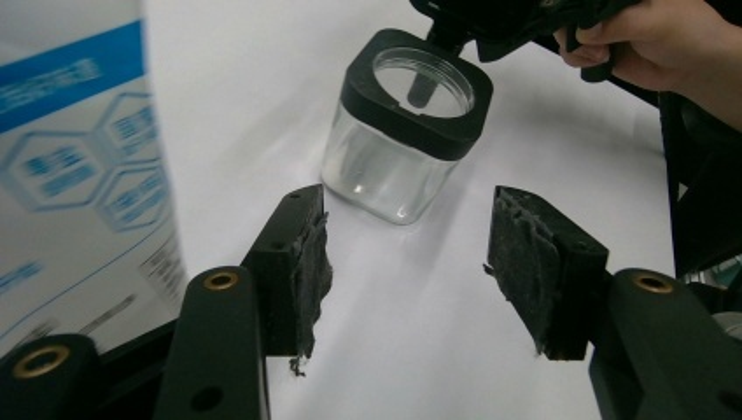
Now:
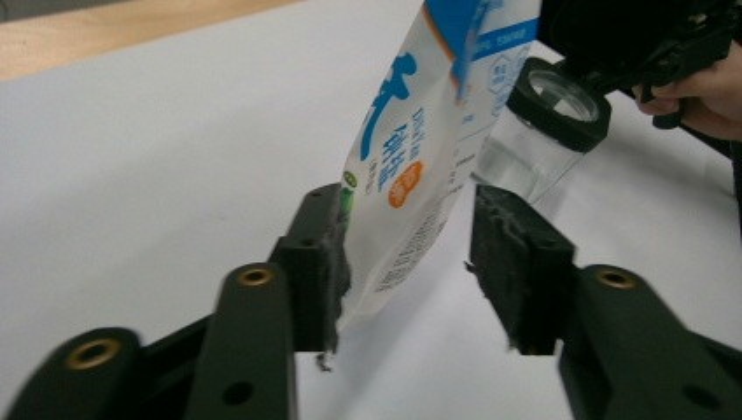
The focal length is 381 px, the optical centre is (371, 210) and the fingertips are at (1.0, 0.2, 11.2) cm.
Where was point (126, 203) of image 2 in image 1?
out of view
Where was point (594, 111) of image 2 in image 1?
[470, 94]
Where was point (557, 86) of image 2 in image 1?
[427, 65]
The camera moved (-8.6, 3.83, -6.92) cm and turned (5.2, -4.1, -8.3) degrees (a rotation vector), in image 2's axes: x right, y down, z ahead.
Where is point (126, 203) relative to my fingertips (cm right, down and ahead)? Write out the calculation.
In image 1: out of view, so can't triangulate
Depth by eye ≈ 20.8 cm
Right of the camera = (x − centre x) × depth / focal length = (126 − 371) × 20.8 / 381 = -13.4 cm
Down from the camera = (y − centre y) × depth / focal length = (203 − 210) × 20.8 / 381 = -0.4 cm
From the fingertips = (right, down, depth) − fingertips = (-13.4, -0.4, 20.8) − (1.0, 0.2, 11.2) = (-14.4, -0.6, 9.6) cm
Between the fingers? no
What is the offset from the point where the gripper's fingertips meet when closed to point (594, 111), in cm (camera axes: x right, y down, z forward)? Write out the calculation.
In image 1: (470, 94)
Lens distortion: small
Corrected for the turn = (470, 94) rotated by (-5.2, 4.1, 8.3) degrees = (511, 146)
Disparity in x = 511 − 594 = -83 px
Pixels from centre = 511 − 371 = 140 px
Depth = (focal length × move right − pixels from centre × move ahead) / disparity = (381 × (-8.6) − 140 × (-6.92)) / (-83) = (-3276.6 − (-968.8)) / (-83) = -2307.8 / (-83) = 27.8 cm
Right of the camera = (x − centre x) × depth / focal length = (594 − 371) × 27.8 / 381 = 16.3 cm
Down from the camera = (y − centre y) × depth / focal length = (111 − 210) × 27.8 / 381 = -7.2 cm
From the fingertips = (right, down, depth) − fingertips = (16.3, -7.2, 27.8) − (1.0, 0.2, 11.2) = (15.3, -7.4, 16.6) cm
Between the fingers? no
